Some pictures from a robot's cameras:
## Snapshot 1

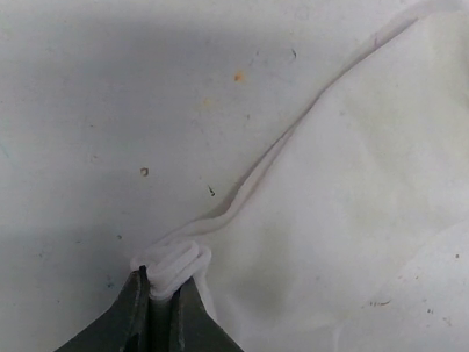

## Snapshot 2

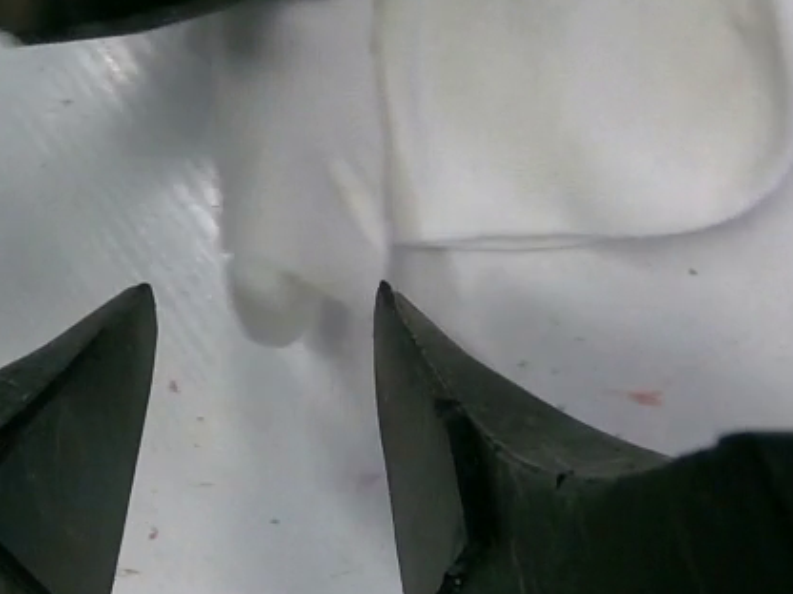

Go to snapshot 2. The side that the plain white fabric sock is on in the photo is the right.
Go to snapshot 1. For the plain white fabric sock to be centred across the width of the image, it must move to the left.
